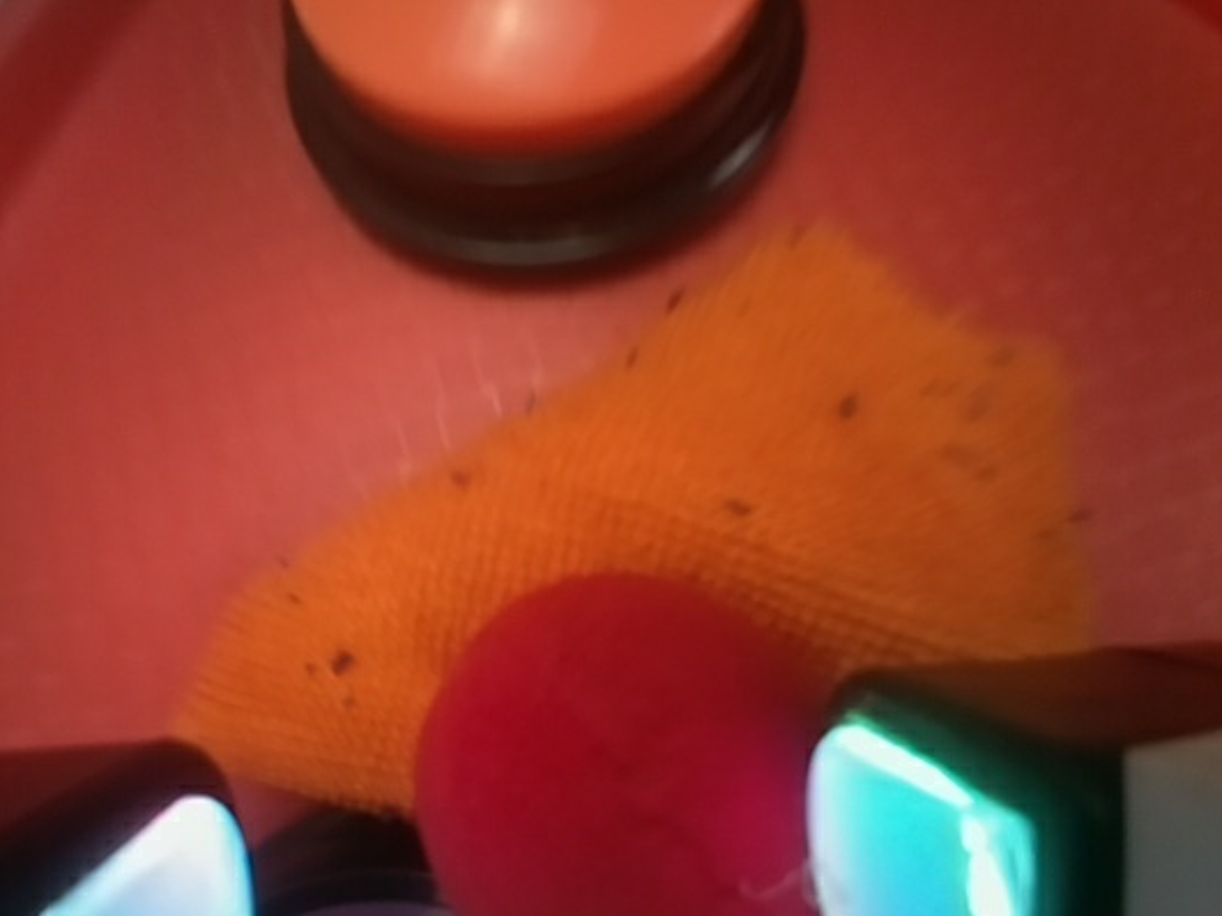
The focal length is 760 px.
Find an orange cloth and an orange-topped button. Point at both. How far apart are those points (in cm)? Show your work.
Orange cloth: pixel (813, 449), depth ≈ 9.3 cm
Orange-topped button: pixel (482, 54), depth ≈ 9.8 cm
Difference in the image plane ≈ 6.7 cm
Depth difference = 9.8 − 9.3 = 0.5 cm
Distance = √(difference in the image plane² + depth difference²) = √(6.7² + 0.5²) = 6.7 cm
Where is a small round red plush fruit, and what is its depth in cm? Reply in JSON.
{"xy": [615, 898], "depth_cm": 6.2}
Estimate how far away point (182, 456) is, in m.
0.130
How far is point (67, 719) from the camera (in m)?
0.126
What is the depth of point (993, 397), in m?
0.099
